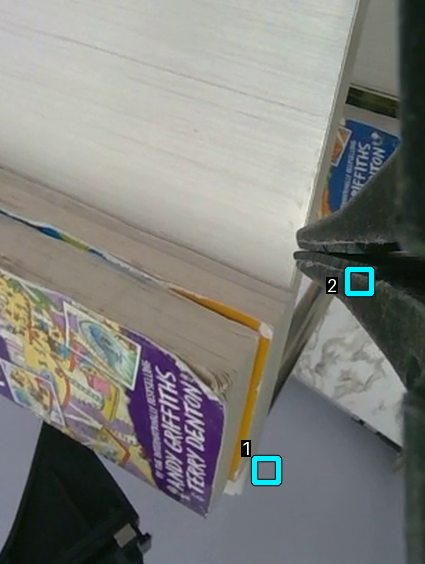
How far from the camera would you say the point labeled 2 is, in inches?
3.8 in.
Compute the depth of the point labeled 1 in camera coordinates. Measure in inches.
29.1 in.
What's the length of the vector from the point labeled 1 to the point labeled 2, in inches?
27.2 in.
